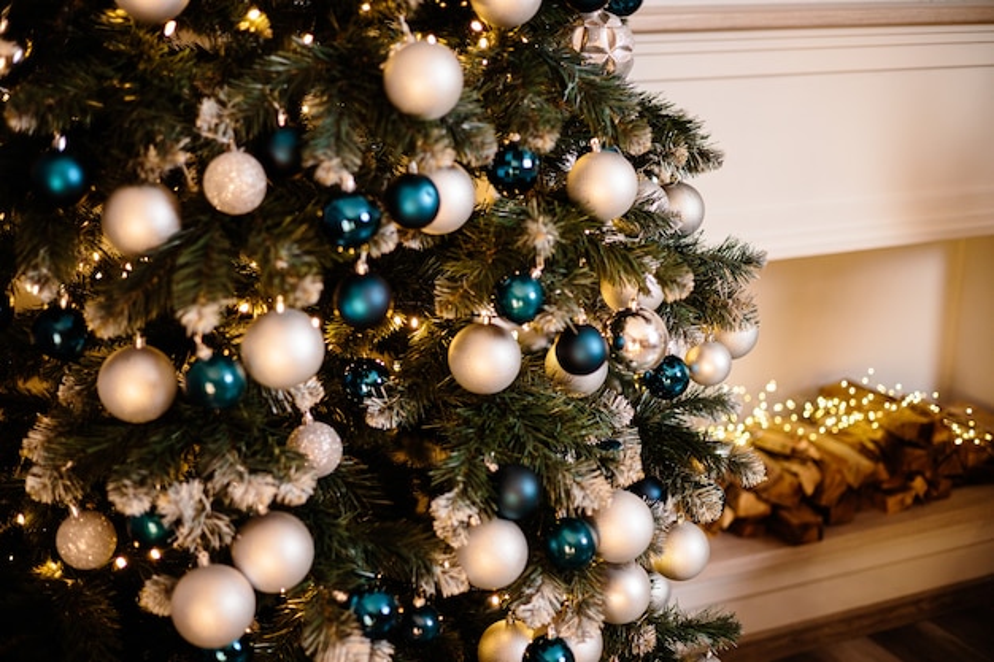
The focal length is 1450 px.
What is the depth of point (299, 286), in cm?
137.5
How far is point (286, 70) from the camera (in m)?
1.425
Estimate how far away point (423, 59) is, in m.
1.402
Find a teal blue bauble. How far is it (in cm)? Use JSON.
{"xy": [215, 381], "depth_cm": 140.4}
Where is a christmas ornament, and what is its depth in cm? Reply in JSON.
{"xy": [213, 605], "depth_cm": 140.0}
